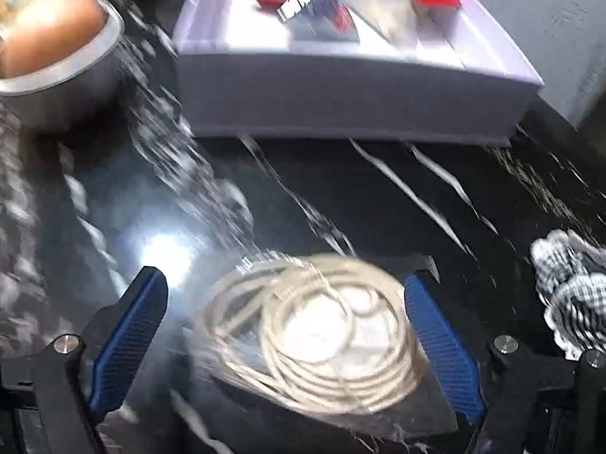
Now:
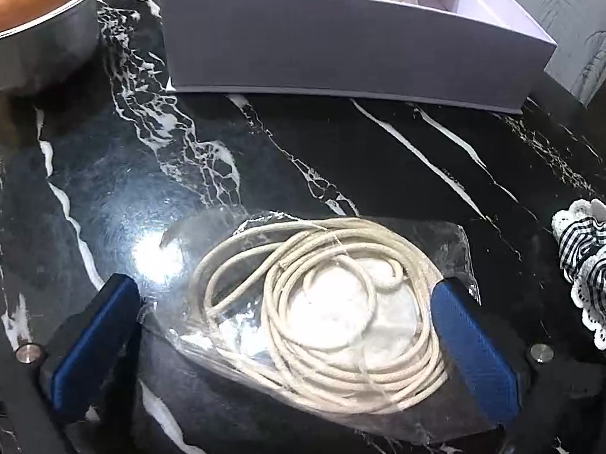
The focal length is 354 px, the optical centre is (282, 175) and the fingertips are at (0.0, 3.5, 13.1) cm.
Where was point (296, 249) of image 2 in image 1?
[288, 281]
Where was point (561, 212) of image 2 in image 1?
[539, 241]
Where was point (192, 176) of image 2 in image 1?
[209, 216]
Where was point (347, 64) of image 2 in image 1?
[346, 110]
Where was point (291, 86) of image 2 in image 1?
[296, 129]
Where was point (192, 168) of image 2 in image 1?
[209, 207]
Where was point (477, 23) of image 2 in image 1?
[467, 72]
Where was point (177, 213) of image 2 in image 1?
[198, 248]
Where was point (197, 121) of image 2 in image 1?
[211, 162]
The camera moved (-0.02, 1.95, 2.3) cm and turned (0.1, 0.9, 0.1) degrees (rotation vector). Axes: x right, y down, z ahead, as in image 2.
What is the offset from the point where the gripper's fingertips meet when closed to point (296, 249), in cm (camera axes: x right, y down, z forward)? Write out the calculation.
Same point in image 1: (288, 281)
Lens distortion: too large to triangulate
Depth ≈ 12.4 cm
Right of the camera = (x - centre x) · depth / focal length = (296 - 282) · 12.4 / 354 = 0.5 cm
Down from the camera = (y - centre y) · depth / focal length = (249 - 175) · 12.4 / 354 = 2.6 cm
From the fingertips = (right, down, depth) - fingertips = (0.5, 2.6, 12.4) - (0.0, 3.5, 13.1) = (0.5, -0.9, -0.7) cm
Between the fingers? yes
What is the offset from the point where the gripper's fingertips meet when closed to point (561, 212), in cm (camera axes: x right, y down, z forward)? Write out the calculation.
Same point in image 1: (539, 241)
Lens distortion: too large to triangulate
Depth ≈ 13.9 cm
Right of the camera ≈ 14.2 cm
Down from the camera ≈ 1.9 cm
From the fingertips = (right, down, depth) - fingertips = (14.2, 1.9, 13.9) - (0.0, 3.5, 13.1) = (14.2, -1.6, 0.8) cm
Between the fingers? no
